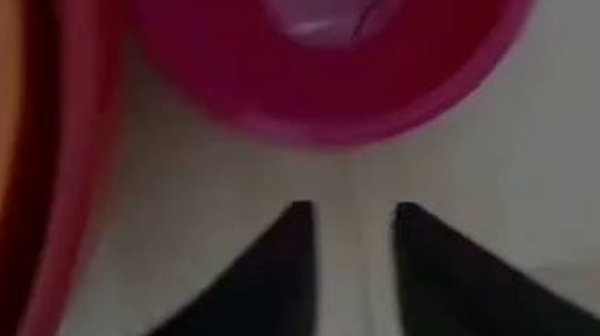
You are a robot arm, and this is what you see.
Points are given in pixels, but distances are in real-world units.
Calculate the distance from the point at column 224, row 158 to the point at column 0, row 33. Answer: 0.106 meters.
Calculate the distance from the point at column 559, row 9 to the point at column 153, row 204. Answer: 0.159 meters.
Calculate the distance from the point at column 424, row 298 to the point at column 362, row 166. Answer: 0.124 meters.
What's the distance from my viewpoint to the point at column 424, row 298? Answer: 0.087 meters.
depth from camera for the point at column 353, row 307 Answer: 0.213 meters.
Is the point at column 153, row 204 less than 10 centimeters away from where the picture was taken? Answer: No.
